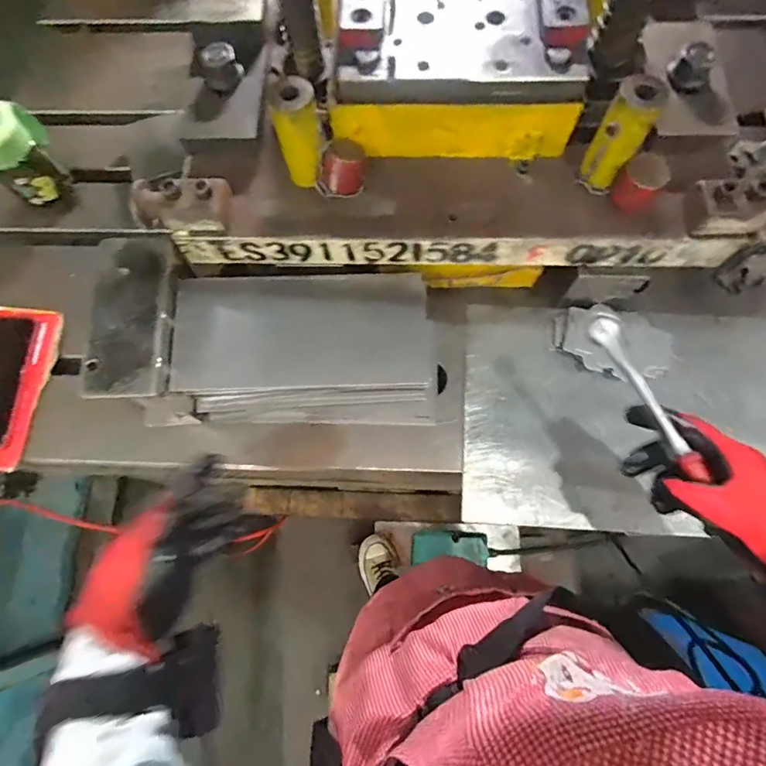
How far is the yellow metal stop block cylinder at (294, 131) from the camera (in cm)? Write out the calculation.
Endpoints: (286, 75), (308, 188)
Real size ≈ 10.7 cm
Size in the image = √((308 - 286)² + (188 - 75)²) = 115 px
Focal length ≈ 480 px
Distance = focal length × real size / size in the image = 480 × 10.7 / 115 = 44.7 cm
